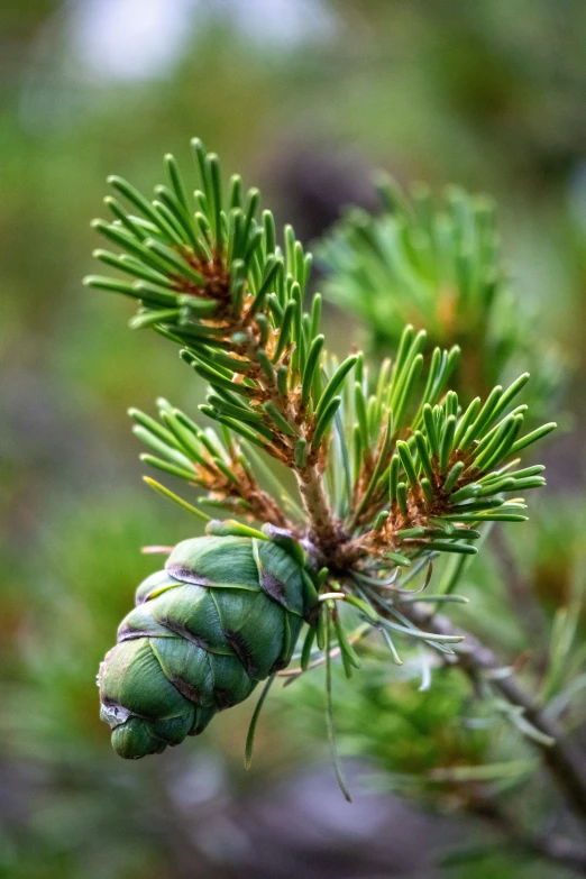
10 cm wide hole, the conifer sprig at (319, 405) pass or not Yes.
5.6 cm wide hole, the green pine cone pass or not Yes.
Say the depth of the green pine cone. Measure in cm. 21.5
distance from camera to the conifer sprig at (319, 405), in cm? 21.7
What does the green pine cone measure lengthwise, in cm? 5.0
